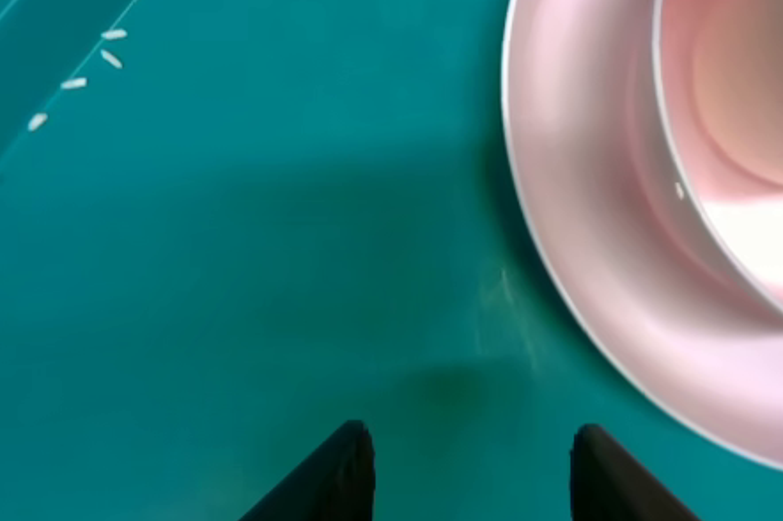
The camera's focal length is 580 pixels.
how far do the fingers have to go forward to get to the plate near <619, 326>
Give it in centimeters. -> 4.8
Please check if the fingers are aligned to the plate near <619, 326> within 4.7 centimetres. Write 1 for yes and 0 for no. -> 1
